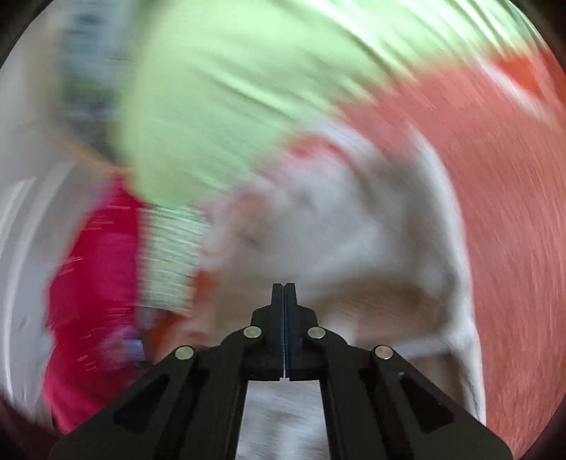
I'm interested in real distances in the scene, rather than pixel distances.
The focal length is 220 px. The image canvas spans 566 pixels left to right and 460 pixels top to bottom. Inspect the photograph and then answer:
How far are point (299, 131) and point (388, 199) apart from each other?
0.523ft

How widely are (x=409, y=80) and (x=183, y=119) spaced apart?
328 mm

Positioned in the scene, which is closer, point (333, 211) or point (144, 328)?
point (333, 211)

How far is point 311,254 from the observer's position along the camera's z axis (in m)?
0.271

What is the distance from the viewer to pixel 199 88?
9.31 inches

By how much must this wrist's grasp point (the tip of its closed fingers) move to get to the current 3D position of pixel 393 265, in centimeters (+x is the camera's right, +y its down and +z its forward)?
(10.4, -0.7, 5.4)

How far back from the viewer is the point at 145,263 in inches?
23.94

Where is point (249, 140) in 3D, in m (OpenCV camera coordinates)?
(-0.051, -0.150, 0.319)

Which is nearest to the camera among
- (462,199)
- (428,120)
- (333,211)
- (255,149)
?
(462,199)

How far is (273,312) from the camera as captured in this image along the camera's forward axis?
91 mm

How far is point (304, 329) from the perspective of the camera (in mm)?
81

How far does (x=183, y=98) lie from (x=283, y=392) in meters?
0.423

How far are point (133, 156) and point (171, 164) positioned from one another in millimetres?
140

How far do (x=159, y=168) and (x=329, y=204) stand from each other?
0.402 meters

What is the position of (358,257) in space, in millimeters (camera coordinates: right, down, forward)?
(82, 25, 220)

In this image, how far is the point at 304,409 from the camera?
0.582 feet

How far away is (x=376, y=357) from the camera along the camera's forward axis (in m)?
0.058

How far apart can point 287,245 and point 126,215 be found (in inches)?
24.21

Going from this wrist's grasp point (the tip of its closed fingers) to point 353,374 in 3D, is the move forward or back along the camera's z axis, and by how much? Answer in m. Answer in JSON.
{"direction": "back", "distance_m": 0.074}

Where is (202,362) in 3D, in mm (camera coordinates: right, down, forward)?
(-27, 43, 60)

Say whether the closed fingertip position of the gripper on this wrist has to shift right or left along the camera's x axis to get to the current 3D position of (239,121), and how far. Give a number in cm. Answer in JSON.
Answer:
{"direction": "left", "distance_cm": 6.3}

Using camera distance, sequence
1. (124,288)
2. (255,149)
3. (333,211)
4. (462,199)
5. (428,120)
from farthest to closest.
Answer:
(124,288) → (255,149) → (333,211) → (428,120) → (462,199)

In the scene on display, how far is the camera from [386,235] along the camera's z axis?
0.202 m

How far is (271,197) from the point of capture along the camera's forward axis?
0.380m

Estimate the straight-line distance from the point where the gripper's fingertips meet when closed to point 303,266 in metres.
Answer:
0.147

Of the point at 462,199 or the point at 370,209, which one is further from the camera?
the point at 370,209

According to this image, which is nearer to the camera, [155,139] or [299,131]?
[299,131]
